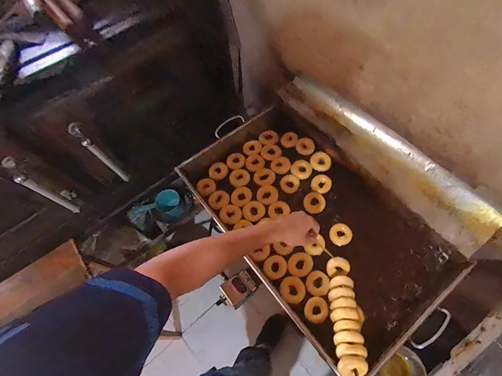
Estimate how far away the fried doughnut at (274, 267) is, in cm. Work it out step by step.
Opposite edges: (275, 254), (275, 280)
True size ≈ 7.9 cm
Apparent size = 280 - 254 = 26 px
Focal length ≈ 260 px
Distance from the camera = focal length · true size / apparent size = 260 · 7.9 / 26 = 79.0 cm
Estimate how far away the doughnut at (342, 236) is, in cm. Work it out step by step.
Opposite edges: (328, 234), (352, 234)
True size ≈ 7.8 cm
Apparent size = 352 - 328 = 24 px
Distance from the camera = focal length · true size / apparent size = 260 · 7.8 / 24 = 84.5 cm
